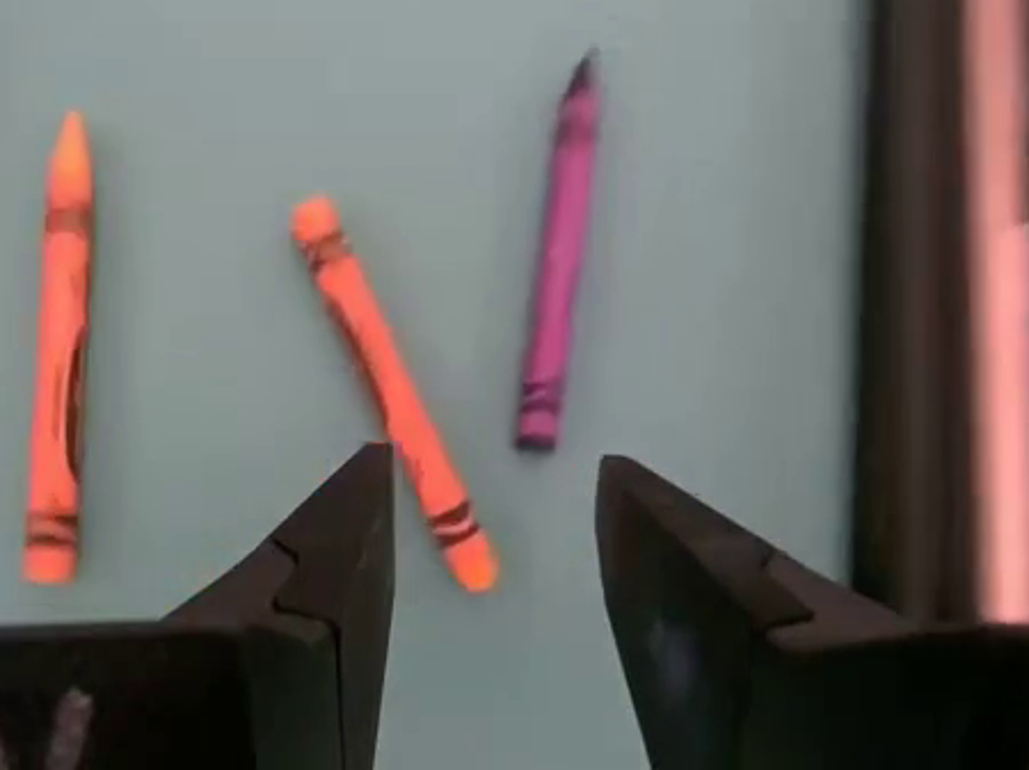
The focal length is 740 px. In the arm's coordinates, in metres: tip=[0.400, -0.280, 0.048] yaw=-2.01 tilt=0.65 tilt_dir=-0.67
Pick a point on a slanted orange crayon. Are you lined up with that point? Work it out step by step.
Slanted orange crayon: pixel (389, 394)
Going straight down, the gripper lands at: (443, 508)
Error right in the image ≈ -0.011 m
Error up in the image ≈ 0.023 m
Image right, in the arm's axes = (cos(yaw), sin(yaw)) = (cos(-2.01), sin(-2.01)) = (-0.425, -0.905)
Image up, in the arm's axes = (-sin(yaw), cos(yaw)) = (0.905, -0.425)
Move = error right * image right + error up * image up = -0.011 * (-0.425, -0.905) + 0.023 * (0.905, -0.425) = (0.025, 0.000) m
New position = tip + move = (0.400, -0.280) + (0.025, 0.000) = (0.425, -0.280) m
Distance to move = sqrt(0.025^2 + 0.000^2) = 0.025 m
Lined up (within 0.02 m)? 0.025 >= 0.02, so no
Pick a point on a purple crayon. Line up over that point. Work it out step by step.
Purple crayon: pixel (554, 257)
Going straight down, the gripper lands at: (443, 508)
Error right in the image ≈ 0.025 m
Error up in the image ≈ 0.054 m
Image right, in the arm's axes = (cos(yaw), sin(yaw)) = (cos(-2.01), sin(-2.01)) = (-0.425, -0.905)
Image up, in the arm's axes = (-sin(yaw), cos(yaw)) = (0.905, -0.425)
Move = error right * image right + error up * image up = 0.025 * (-0.425, -0.905) + 0.054 * (0.905, -0.425) = (0.038, -0.046) m
New position = tip + move = (0.400, -0.280) + (0.038, -0.046) = (0.438, -0.326) m
Distance to move = sqrt(0.038^2 + (-0.046)^2) = 0.060 m
Lined up before the move (within 0.02 m)? 0.060 >= 0.02, so no
